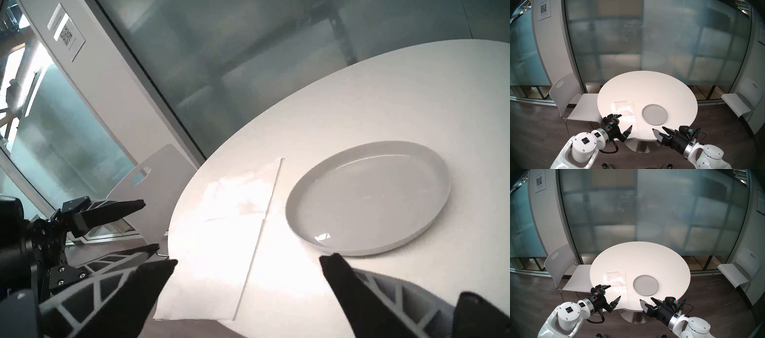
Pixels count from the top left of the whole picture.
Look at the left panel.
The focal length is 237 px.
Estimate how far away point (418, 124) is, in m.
0.321
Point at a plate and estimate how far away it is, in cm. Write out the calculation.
Position in the image: (369, 198)
Edge pixels: (287, 223), (450, 177)
Size in the image = sqrt((450 - 287)**2 + (223 - 177)**2) = 169 px
Real size ~ 18.0 cm
Depth = focal length * real size / size in the image = 237 * 18.0 / 169 = 25.2 cm
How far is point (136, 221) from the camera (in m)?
0.985
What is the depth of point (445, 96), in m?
0.339
